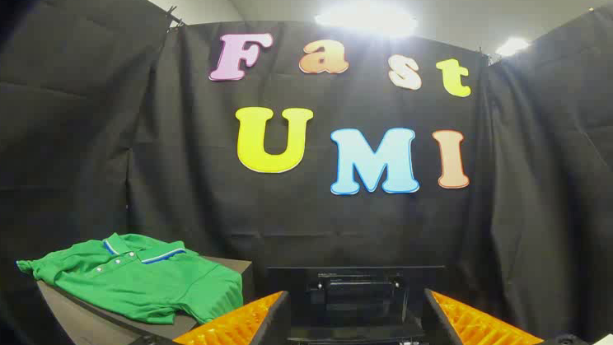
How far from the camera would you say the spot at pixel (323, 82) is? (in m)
Around 1.160 m
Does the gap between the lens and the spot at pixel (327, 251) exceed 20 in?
Yes
